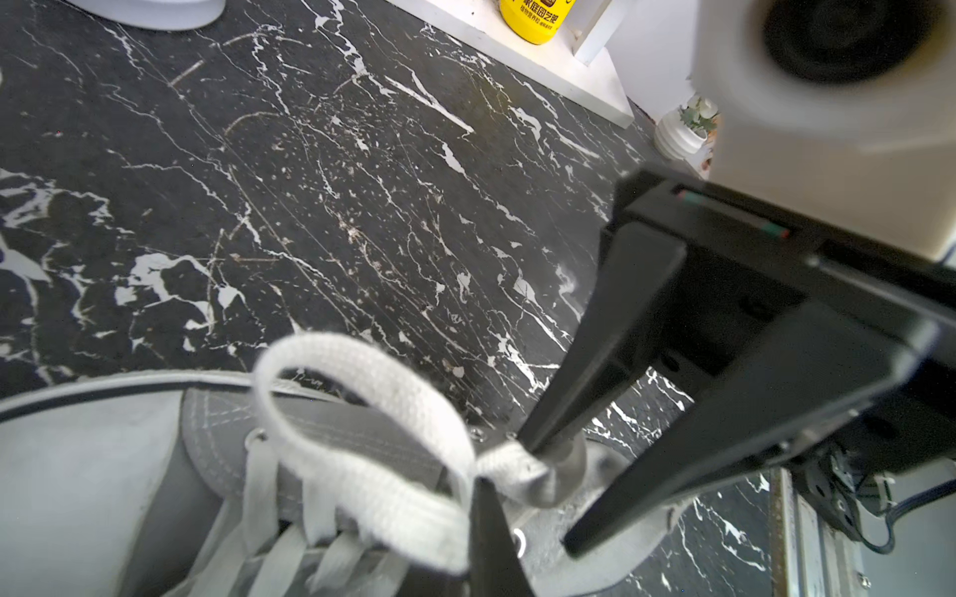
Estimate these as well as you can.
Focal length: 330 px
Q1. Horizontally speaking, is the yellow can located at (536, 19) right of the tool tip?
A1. Yes.

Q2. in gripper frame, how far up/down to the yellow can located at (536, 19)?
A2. It's 168 millimeters up in the gripper's frame.

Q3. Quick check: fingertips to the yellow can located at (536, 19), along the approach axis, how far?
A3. Close to 371 millimeters.

